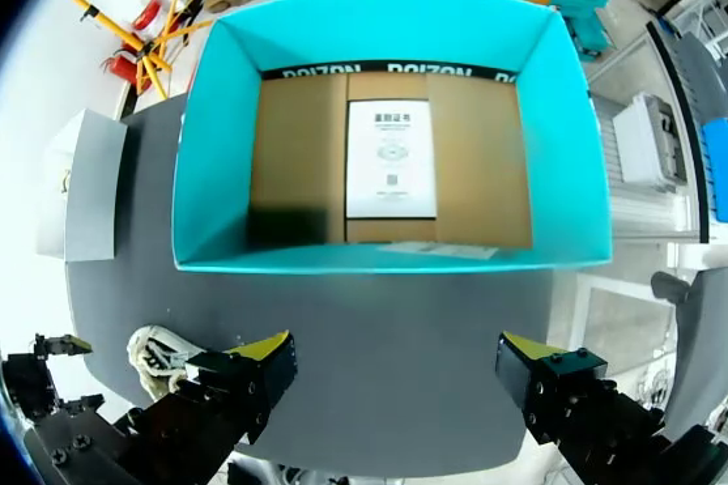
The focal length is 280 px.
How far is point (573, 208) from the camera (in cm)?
25.5
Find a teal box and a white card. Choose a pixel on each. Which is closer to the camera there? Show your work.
Teal box: pixel (264, 42), depth ≈ 25.3 cm
White card: pixel (390, 177), depth ≈ 34.7 cm
Compare the depths: 25.3 < 34.7
Answer: teal box
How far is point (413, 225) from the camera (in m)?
0.349
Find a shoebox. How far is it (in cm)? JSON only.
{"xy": [416, 144], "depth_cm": 34.7}
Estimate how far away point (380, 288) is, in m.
0.351
